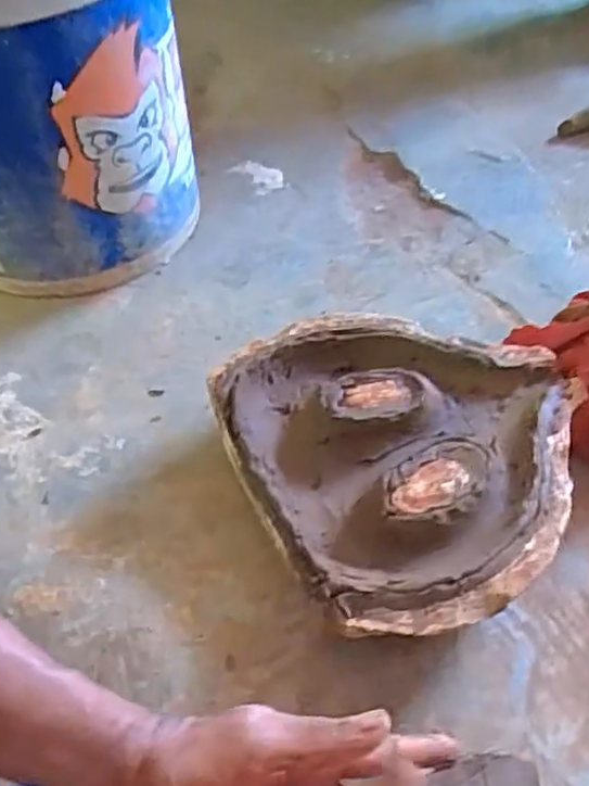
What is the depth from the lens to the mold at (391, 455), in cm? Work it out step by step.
Opposite edges: (211, 403), (576, 403)
Actual span across the view ≈ 28.2 cm
Span in the image = 576 - 211 = 365 px
Focal length ≈ 720 px
Depth = focal length × actual span / span in the image = 720 × 28.2 / 365 = 55.6 cm
